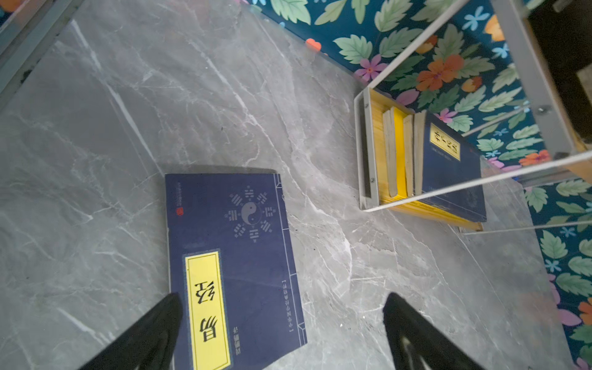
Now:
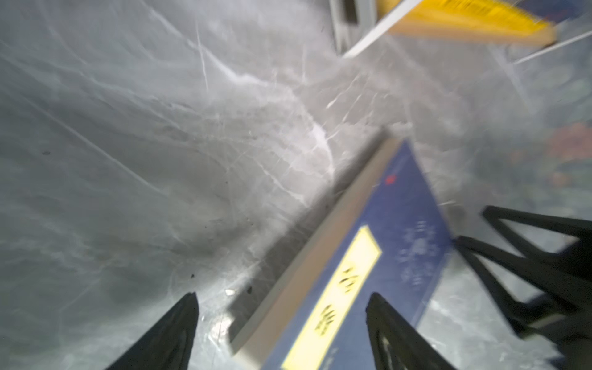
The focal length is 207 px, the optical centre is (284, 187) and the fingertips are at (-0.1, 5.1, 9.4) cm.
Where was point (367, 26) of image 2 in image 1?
[375, 201]
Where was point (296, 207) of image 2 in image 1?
[331, 280]
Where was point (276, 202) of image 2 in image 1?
[323, 272]
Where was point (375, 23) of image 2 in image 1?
[380, 202]
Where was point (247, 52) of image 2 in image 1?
[322, 200]
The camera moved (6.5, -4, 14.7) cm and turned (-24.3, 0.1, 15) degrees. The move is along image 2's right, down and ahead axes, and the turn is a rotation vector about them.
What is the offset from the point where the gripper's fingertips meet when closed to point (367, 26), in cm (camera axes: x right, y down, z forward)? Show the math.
In image 1: (375, 201)
Lens distortion: small, but non-square pixels can throw off triangulation
Estimated depth ≈ 13.0 cm
Right of the camera ≈ 5.3 cm
Down from the camera ≈ -9.5 cm
From the fingertips = (right, down, depth) - fingertips = (5.3, -9.5, 13.0) - (-0.1, 5.1, 9.4) = (5.4, -14.6, 3.6) cm
Would the fingertips close on that exact spot? no
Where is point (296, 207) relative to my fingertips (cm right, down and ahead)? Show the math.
In image 1: (331, 280)
Lens distortion: small
With the camera's turn undone = (331, 280) rotated by (24.3, -0.1, -15) degrees = (337, 174)
Shift in x = 337 - 296 = 41 px
Pixels from centre = 337 - 284 = 53 px
Depth = (focal length * move right - pixels from centre * move ahead) / shift = (207 * 6.5 - 53 * 14.7) / 41 = (1345.5 - 779.1) / 41 = 566.4 / 41 = 13.8 cm
Right of the camera = (x - centre x) * depth / focal length = (296 - 284) * 13.8 / 207 = 0.8 cm
Down from the camera = (y - centre y) * depth / focal length = (207 - 187) * 13.8 / 207 = 1.3 cm
From the fingertips = (right, down, depth) - fingertips = (0.8, 1.3, 13.8) - (-0.1, 5.1, 9.4) = (0.9, -3.8, 4.4) cm
Would the fingertips close on that exact spot? no
